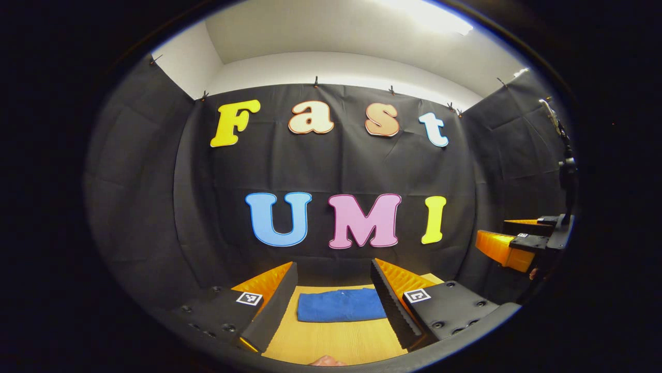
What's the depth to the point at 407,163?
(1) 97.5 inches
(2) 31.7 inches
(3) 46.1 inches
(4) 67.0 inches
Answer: (2)
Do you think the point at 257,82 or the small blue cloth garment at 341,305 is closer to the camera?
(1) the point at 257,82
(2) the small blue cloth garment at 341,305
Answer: (2)
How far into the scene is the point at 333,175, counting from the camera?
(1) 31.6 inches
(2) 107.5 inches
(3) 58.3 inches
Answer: (1)
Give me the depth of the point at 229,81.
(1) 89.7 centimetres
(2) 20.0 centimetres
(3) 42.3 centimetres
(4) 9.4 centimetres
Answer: (1)
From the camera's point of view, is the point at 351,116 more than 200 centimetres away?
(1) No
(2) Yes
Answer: (1)
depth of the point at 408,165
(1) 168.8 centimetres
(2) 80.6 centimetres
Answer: (2)
